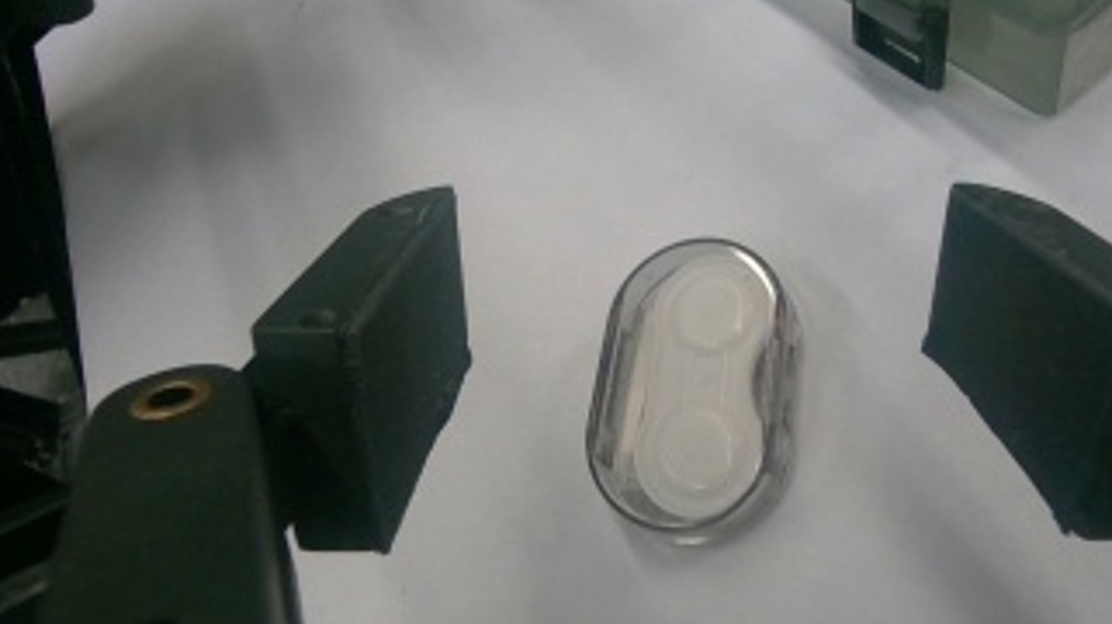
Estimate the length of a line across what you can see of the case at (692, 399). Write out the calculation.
Physical size ≈ 6.3 cm
Edges: (686, 543), (699, 241)
Size in pixels = √((699 - 686)² + (543 - 241)²) = 302 px
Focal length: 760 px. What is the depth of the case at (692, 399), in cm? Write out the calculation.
Distance = focal length · physical size / size in pixels = 760 · 6.3 / 302 = 15.9 cm
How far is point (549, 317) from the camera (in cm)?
19.7
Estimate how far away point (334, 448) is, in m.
0.071
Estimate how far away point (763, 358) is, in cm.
15.1
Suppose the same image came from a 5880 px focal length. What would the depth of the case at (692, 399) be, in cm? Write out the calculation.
Distance = focal length · physical size / size in pixels = 5880 · 6.3 / 302 = 122.7 cm
